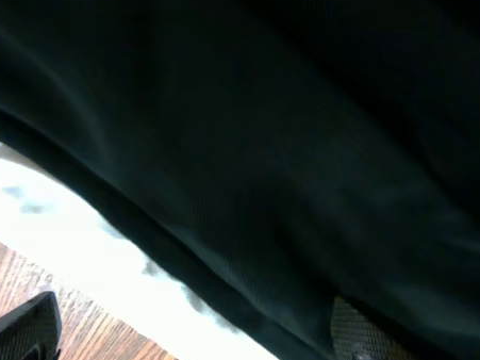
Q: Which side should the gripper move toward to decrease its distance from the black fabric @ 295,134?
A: Right.
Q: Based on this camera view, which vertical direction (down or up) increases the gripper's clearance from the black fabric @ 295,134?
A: Down.
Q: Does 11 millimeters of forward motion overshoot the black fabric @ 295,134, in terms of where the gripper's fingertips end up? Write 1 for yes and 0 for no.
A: 0
